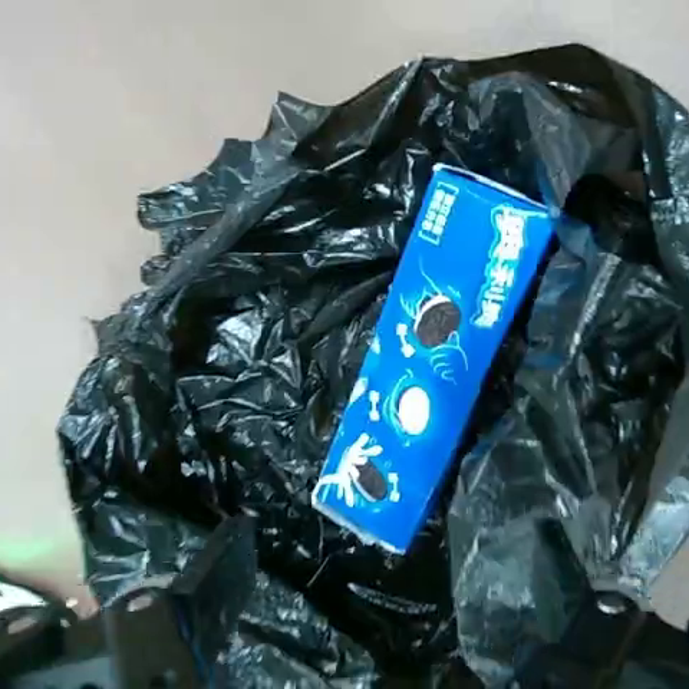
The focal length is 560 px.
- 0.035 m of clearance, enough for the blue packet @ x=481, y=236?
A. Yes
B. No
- B.
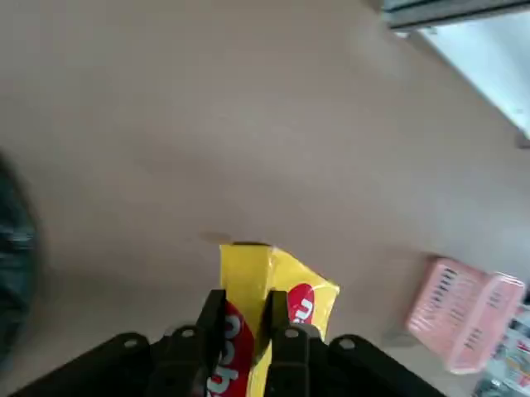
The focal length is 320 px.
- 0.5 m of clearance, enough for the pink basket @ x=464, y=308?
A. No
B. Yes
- B.
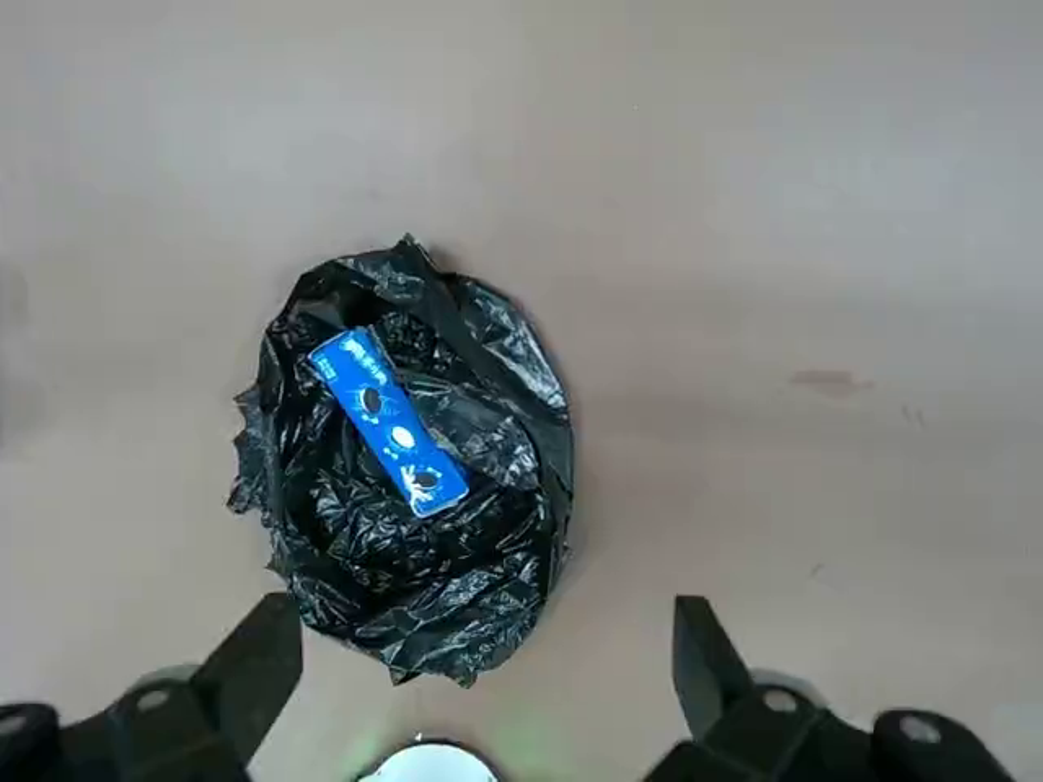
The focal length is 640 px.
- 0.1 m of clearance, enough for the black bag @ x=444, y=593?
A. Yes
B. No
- B.
